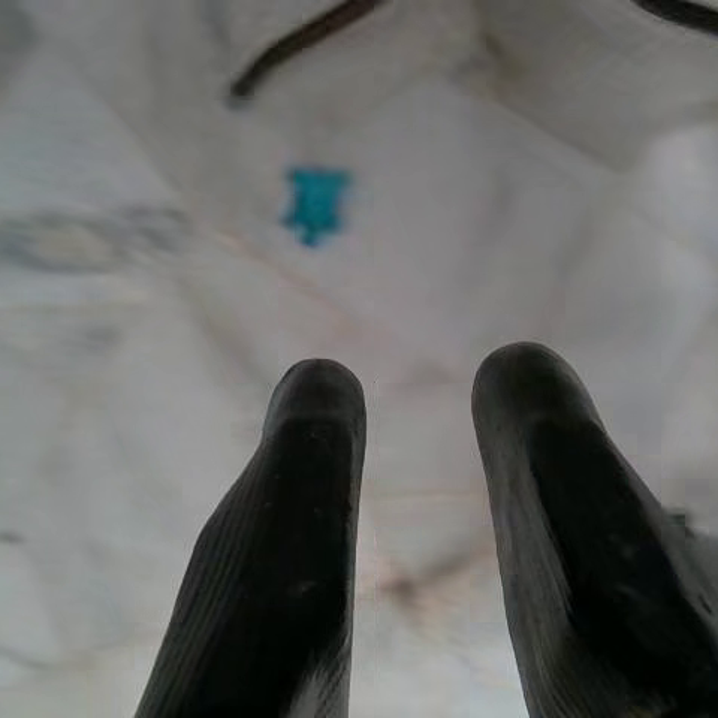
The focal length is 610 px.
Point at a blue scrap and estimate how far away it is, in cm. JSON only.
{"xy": [316, 202], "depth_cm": 67.4}
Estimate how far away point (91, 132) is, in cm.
77.5
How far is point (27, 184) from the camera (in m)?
0.78
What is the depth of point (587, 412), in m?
0.08
